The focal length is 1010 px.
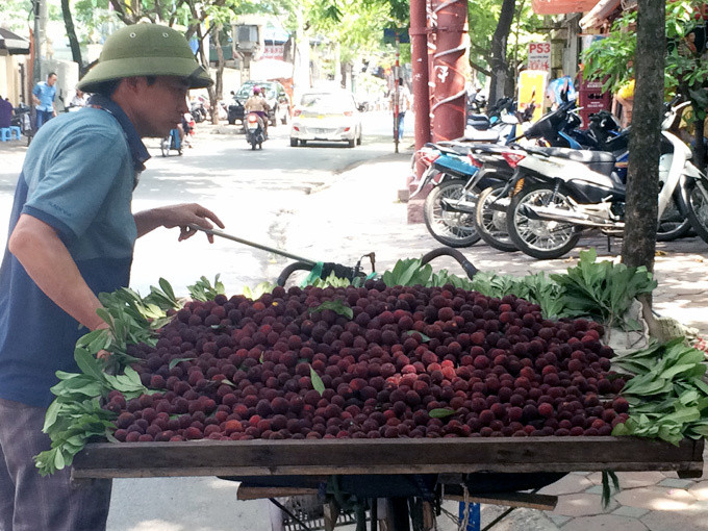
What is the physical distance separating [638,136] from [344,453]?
127 inches

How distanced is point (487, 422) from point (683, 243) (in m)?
9.21

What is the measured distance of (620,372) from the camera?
2650 millimetres

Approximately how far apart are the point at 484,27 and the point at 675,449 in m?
28.2

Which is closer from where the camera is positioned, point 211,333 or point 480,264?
point 211,333

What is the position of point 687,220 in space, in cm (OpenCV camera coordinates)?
(337, -46, 1022)

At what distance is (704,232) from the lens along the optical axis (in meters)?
9.98

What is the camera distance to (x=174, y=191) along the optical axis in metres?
16.1

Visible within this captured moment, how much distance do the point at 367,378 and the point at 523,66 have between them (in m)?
38.6

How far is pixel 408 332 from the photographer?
106 inches

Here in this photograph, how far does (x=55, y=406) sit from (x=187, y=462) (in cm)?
38

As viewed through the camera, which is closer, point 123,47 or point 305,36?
point 123,47

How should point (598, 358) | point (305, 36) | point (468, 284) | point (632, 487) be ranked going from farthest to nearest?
point (305, 36) → point (632, 487) → point (468, 284) → point (598, 358)

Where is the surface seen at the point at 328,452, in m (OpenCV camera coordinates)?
(-0.05, 0.40, 2.18)

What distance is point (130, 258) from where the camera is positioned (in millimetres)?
2951

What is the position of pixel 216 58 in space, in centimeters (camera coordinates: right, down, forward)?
(-916, -1372, 6725)

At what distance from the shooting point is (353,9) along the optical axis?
2723cm

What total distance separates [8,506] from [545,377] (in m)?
1.58

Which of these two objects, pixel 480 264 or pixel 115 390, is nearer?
pixel 115 390

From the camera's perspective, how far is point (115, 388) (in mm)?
2471

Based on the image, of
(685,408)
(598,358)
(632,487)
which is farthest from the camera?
(632,487)

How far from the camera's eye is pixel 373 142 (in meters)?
33.0

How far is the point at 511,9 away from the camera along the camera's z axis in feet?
66.9
